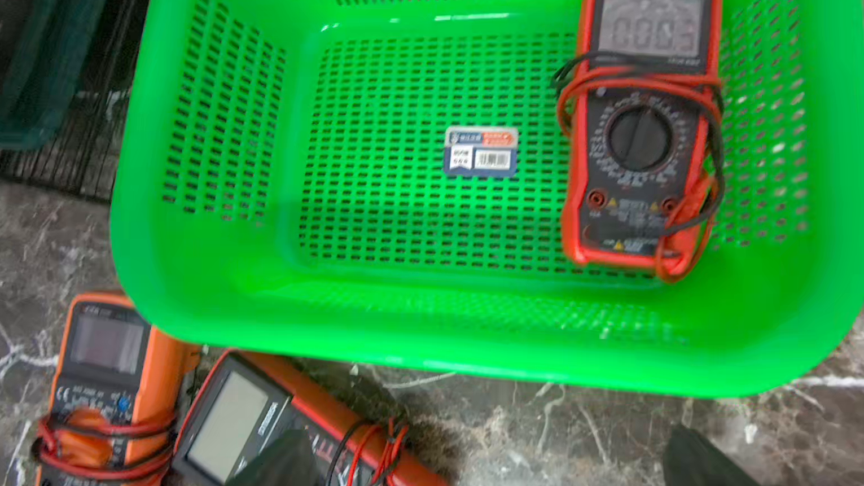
Question: Pulling the red multimeter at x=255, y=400 to centre it in the picture: is the leading edge its right or left side? Format: JSON
Answer: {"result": "right"}

Question: Does the left half of the photo contain less or more of the red multimeter than the right half? Format: JSON
Answer: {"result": "more"}

